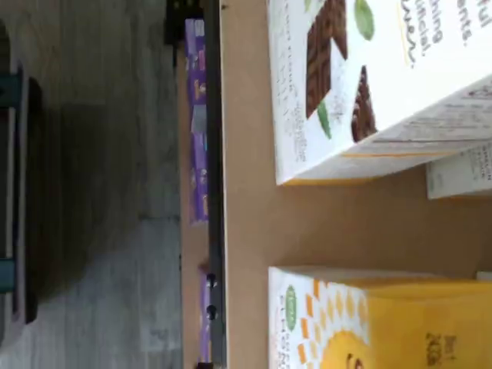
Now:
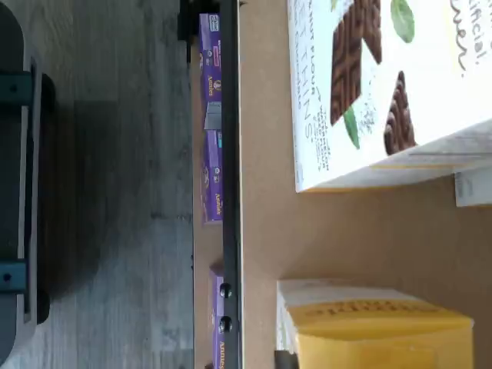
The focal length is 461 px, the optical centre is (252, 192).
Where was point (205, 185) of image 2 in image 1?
[192, 186]
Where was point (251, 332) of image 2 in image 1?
[235, 317]
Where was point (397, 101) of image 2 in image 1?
[361, 92]
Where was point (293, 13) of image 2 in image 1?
[272, 15]
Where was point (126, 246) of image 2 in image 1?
[114, 248]
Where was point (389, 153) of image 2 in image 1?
[355, 141]
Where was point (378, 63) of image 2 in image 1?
[345, 59]
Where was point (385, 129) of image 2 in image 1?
[352, 119]
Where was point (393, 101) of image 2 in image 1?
[358, 93]
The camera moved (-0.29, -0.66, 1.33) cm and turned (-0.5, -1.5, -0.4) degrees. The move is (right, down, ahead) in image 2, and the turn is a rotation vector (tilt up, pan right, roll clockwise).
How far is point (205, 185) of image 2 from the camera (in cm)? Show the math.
In image 1: (192, 186)
Lens distortion: small
Corrected for the turn = (192, 186) rotated by (0.5, 1.5, 0.4) degrees = (204, 182)
Parallax in y = 182 − 185 = -3 px, too small to triangulate
Depth ≈ 74.4 cm
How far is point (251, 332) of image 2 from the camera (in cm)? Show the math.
In image 1: (235, 317)
Lens distortion: small
Corrected for the turn = (235, 317) rotated by (0.5, 1.5, 0.4) degrees = (246, 313)
Parallax in y = 313 − 332 = -19 px
Pixels from centre = 313 − 192 = 121 px
Depth = (focal length × move down − pixels from centre × move ahead) ÷ parallax = (461 × (-0.66) − 121 × 1.33) ÷ (-19) = (-304.26 − 160.93) ÷ (-19) = -465.19 ÷ (-19) = 24.5 cm
